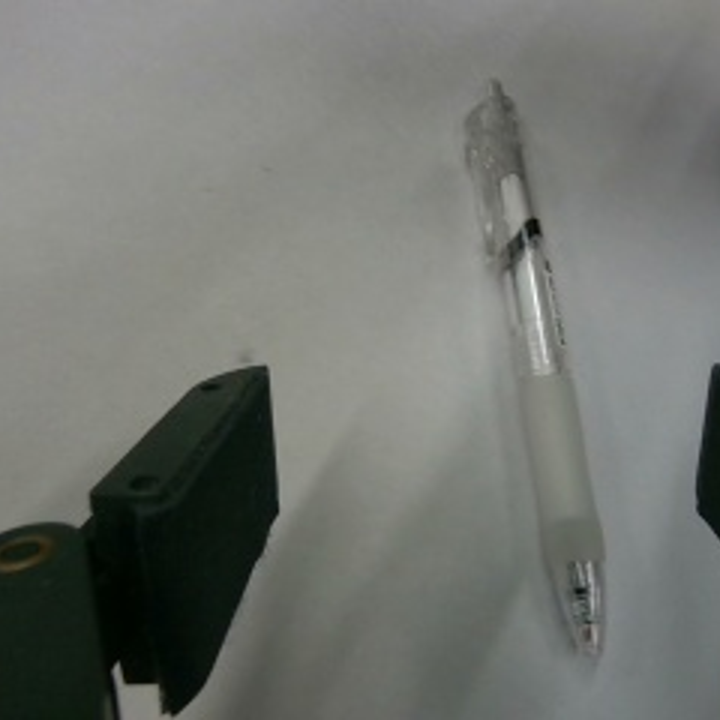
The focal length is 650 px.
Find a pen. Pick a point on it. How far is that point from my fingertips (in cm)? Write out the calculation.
Where the fingertips would meet: pixel (493, 397), depth ≈ 11.2 cm
Pen: pixel (535, 352), depth ≈ 14.6 cm
Forward = object depth - fingertip depth = 14.6 - 11.2 = 3.4 cm
Right of the fingertips ≈ 1.3 cm
Down from the fingertips ≈ -0.8 cm
Total distance = sqrt(forward^2 + right^2 + down^2) = sqrt(3.4^2 + 1.3^2 + (-0.8)^2) = 3.7 cm
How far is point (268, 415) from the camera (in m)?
0.093
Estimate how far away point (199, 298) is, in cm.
14.4
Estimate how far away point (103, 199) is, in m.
0.152
